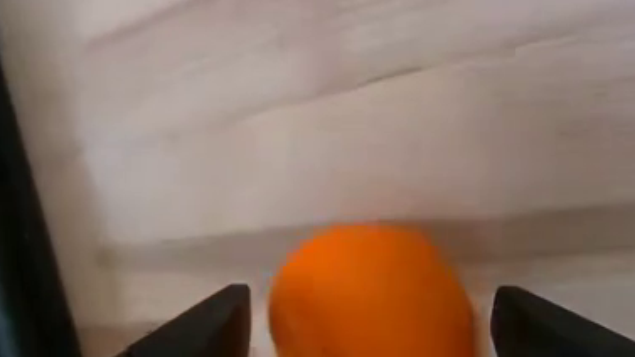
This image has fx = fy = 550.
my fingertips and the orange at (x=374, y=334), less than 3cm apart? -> Yes.
